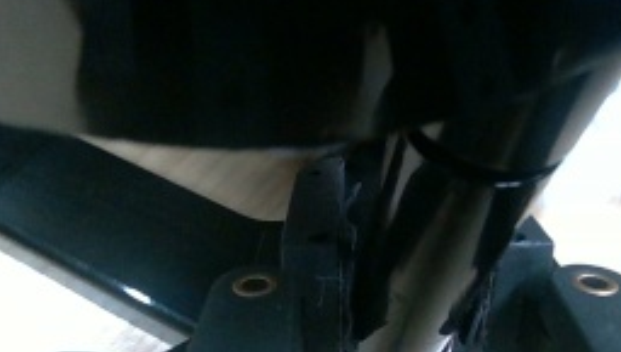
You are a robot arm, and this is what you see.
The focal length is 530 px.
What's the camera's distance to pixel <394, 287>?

The depth is 80 mm.

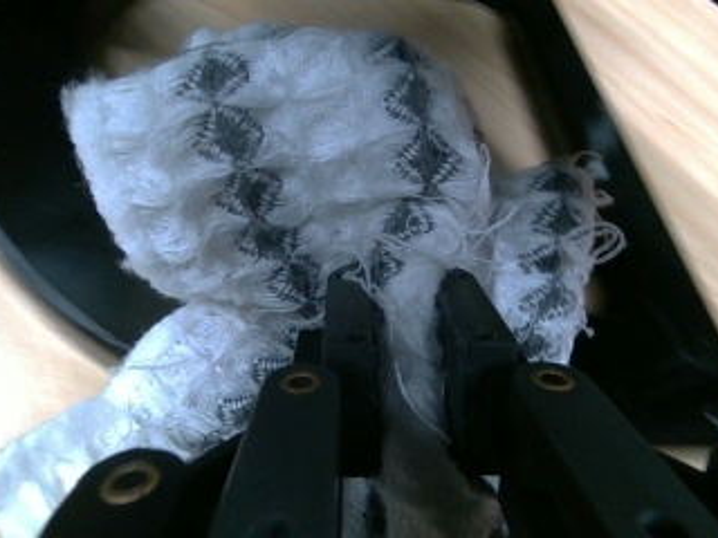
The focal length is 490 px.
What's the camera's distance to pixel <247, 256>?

The depth is 94 mm.

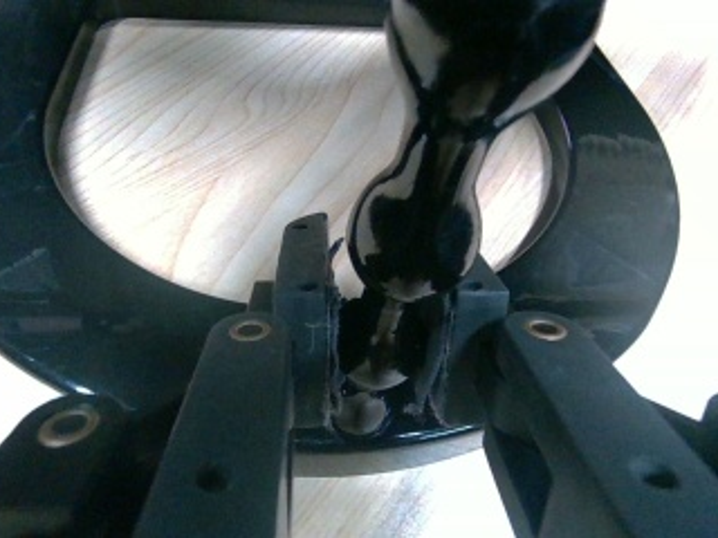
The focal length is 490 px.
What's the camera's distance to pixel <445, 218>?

The depth is 73 mm.

